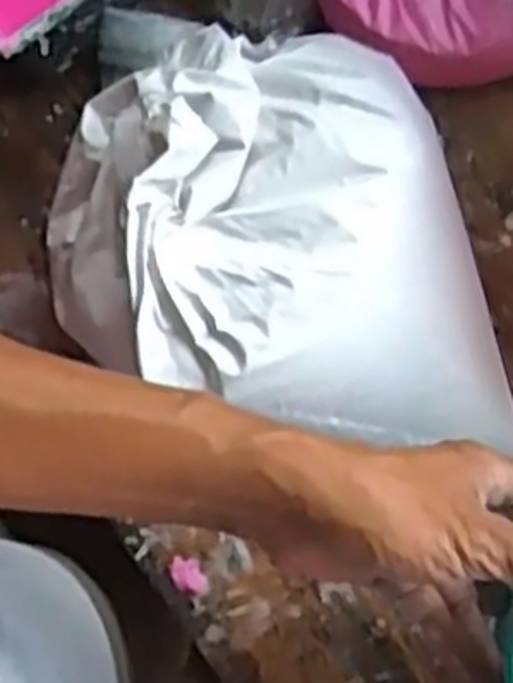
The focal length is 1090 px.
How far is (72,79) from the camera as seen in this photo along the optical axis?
2.063 feet

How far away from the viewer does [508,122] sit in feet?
2.054

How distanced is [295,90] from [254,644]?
0.277 metres

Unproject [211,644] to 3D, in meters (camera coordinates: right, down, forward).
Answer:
(-0.021, 0.148, 0.559)

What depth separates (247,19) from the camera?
631 millimetres

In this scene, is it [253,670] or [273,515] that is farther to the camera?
[253,670]

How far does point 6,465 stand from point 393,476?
0.131 metres

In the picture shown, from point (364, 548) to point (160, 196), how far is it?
8.21 inches

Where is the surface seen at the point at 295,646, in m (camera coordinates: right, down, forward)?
(0.020, 0.149, 0.556)

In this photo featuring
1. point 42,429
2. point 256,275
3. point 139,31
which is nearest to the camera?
point 42,429

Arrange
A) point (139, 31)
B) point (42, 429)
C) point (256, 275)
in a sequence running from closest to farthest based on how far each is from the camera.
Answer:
1. point (42, 429)
2. point (256, 275)
3. point (139, 31)

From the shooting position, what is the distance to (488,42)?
0.600m

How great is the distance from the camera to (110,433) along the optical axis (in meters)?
0.364

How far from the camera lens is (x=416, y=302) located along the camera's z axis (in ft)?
1.731

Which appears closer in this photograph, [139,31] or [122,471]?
[122,471]

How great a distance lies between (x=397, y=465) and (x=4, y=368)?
0.139 m

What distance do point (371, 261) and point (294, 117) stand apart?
84 millimetres

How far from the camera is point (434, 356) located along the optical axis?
1.758ft

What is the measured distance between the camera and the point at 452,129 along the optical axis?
24.43 inches

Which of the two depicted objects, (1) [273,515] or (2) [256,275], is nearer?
(1) [273,515]

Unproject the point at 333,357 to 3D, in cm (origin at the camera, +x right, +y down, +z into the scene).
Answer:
(3.7, 0.7, 51.7)

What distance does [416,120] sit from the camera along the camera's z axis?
1.797ft

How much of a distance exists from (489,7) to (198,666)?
0.921 meters
